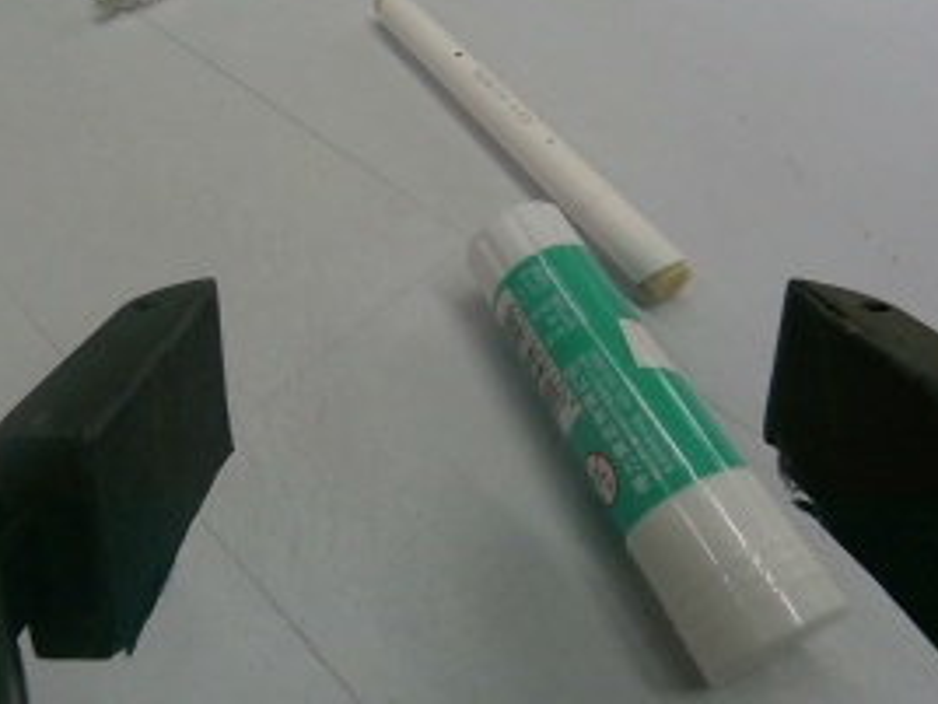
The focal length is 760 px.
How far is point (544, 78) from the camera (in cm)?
24.4
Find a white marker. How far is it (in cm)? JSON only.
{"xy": [617, 229], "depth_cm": 18.8}
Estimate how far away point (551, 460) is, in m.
0.158
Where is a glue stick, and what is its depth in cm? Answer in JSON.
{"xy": [736, 576], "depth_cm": 12.1}
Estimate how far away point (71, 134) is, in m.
0.226
